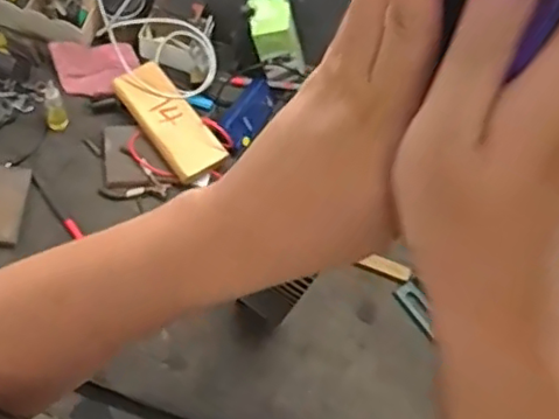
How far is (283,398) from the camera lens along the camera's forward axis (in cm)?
88.8

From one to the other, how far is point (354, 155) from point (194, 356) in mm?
626

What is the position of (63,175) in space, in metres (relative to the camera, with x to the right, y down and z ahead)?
(-0.324, -0.051, 0.983)

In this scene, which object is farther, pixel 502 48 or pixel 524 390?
pixel 524 390

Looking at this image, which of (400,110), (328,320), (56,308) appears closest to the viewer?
(400,110)

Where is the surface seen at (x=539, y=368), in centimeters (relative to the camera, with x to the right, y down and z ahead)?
(10.2, 6.4, 29.9)

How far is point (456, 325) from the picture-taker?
310 mm

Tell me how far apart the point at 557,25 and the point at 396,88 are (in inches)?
2.62

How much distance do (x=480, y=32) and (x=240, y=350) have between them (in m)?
0.707

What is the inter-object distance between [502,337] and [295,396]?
627 millimetres

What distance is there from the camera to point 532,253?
0.921 feet

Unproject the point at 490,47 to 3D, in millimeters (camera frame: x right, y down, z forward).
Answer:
(71, -56, 253)

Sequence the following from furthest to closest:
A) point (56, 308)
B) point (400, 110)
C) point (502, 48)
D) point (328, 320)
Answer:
point (328, 320) > point (56, 308) > point (400, 110) > point (502, 48)

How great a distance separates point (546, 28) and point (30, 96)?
3.072 ft

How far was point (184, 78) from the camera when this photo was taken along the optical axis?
1.090 meters

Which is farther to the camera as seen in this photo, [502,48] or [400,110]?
[400,110]

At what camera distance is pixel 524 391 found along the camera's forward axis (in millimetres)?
305

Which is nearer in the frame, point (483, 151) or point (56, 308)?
point (483, 151)

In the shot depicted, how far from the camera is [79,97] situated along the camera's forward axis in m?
1.042

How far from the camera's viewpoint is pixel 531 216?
26.9 centimetres

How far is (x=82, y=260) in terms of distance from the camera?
14.10 inches

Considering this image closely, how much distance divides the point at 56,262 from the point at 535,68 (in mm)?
250

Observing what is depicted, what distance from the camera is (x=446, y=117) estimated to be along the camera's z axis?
262mm
